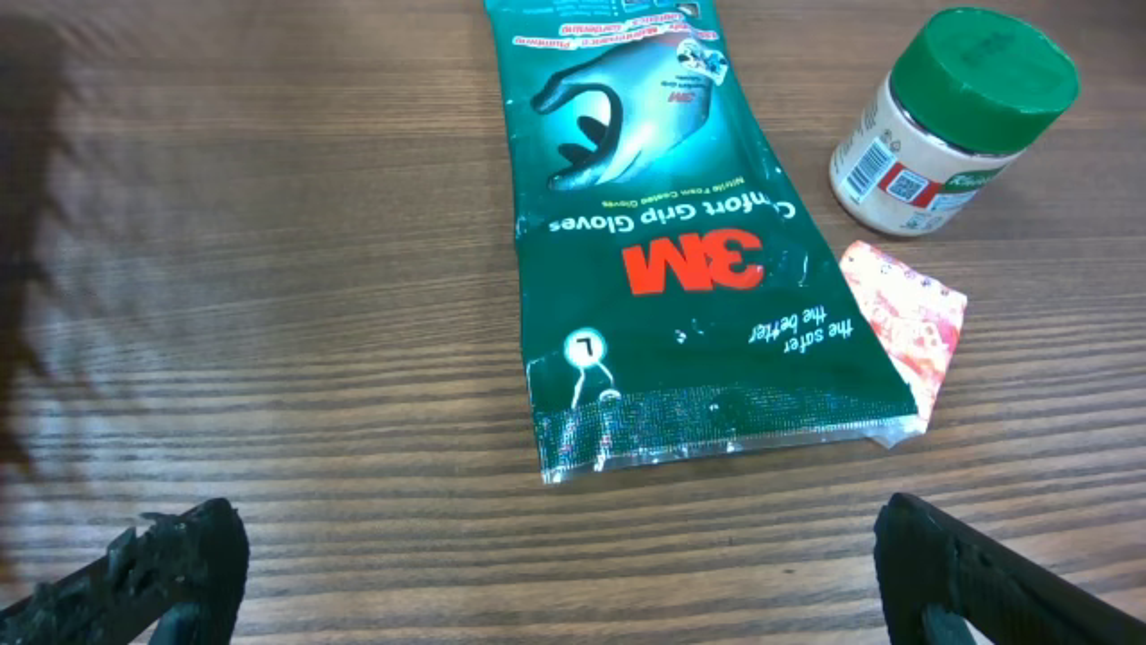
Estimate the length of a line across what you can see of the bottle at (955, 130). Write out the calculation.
Real size ≈ 6.4 cm
Endpoints: (894, 69), (997, 173)
Size in the image = √((997 − 894)² + (173 − 69)²) = 146 px
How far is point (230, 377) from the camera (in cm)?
22.5
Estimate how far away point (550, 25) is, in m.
0.323
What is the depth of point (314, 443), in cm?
21.7
